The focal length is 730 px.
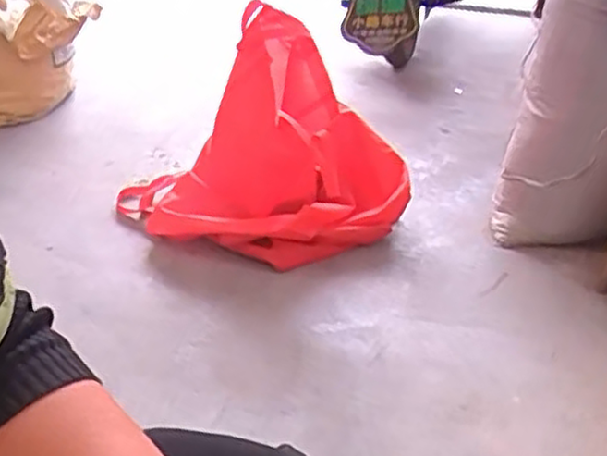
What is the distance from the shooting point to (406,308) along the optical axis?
127.6 cm

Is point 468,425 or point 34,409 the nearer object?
point 34,409

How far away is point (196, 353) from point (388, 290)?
37.9 centimetres

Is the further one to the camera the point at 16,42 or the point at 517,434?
the point at 16,42

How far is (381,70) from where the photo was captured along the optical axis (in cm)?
233.7

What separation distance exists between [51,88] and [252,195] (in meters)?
0.855

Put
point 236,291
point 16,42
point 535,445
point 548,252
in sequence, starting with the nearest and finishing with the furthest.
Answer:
point 535,445, point 236,291, point 548,252, point 16,42

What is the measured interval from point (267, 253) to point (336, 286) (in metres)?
0.142

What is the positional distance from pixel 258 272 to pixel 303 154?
0.801 ft

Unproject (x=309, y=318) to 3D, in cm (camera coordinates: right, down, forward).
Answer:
(0.9, 15.5, 124.7)

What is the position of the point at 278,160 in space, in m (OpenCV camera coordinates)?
(-0.045, -0.120, 1.297)

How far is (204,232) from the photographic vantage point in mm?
1350

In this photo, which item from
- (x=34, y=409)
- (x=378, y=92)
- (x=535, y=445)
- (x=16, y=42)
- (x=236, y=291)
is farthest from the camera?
(x=378, y=92)

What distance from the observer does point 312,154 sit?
124.8cm

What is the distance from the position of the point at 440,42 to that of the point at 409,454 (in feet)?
6.727

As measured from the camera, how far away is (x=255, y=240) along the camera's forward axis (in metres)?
1.337

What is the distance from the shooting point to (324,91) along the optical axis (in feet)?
4.522

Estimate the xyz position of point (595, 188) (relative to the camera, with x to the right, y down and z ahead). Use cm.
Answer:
(54.5, -7.4, 142.6)

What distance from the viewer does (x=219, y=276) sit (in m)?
1.340

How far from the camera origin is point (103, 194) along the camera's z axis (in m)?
1.611

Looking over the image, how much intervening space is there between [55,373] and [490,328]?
1037 millimetres

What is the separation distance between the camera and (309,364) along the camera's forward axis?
1141mm

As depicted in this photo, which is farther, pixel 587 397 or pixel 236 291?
pixel 236 291
